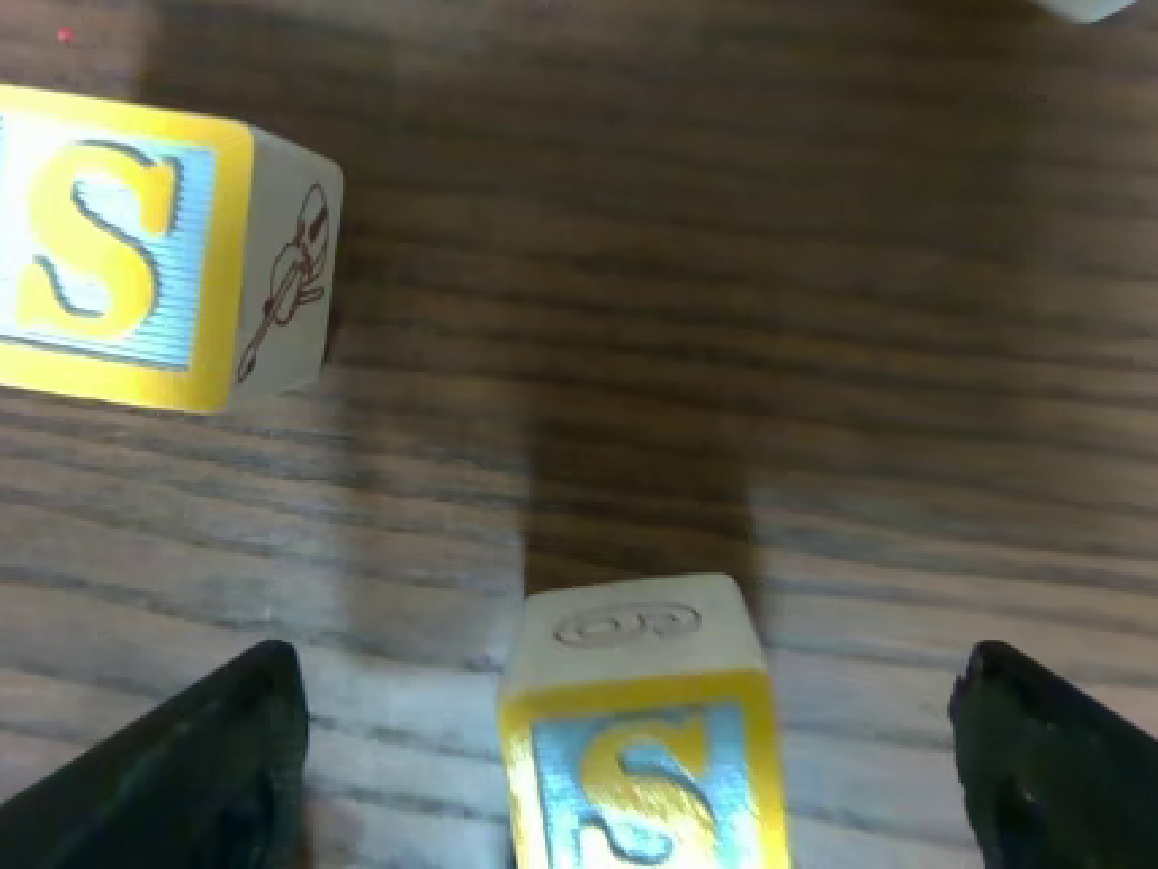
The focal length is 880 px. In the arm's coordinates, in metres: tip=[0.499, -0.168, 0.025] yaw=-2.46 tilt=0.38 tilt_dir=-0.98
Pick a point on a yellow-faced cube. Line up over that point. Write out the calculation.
Yellow-faced cube: at (635, 692)
Where the gripper would land: (612, 694)
Gap right in the picture ≈ 0.001 m
Gap up in the picture ≈ 0.002 m
Picture right, in the arm's axes = (cos(yaw), sin(yaw)) = (cos(-2.46), sin(-2.46)) = (-0.777, -0.630)
Picture up, in the arm's axes = (-sin(yaw), cos(yaw)) = (0.630, -0.777)
Move = gap right · picture right + gap up · picture up = 0.001 · (-0.777, -0.630) + 0.002 · (0.630, -0.777) = (0.000, -0.002) m
New position = tip + move = (0.499, -0.168) + (0.000, -0.002) = (0.499, -0.170) m
Distance to move = √(0.000² + (-0.002)²) = 0.002 m
Lined up to begin with (within 0.02 m)? 0.002 < 0.02, so yes
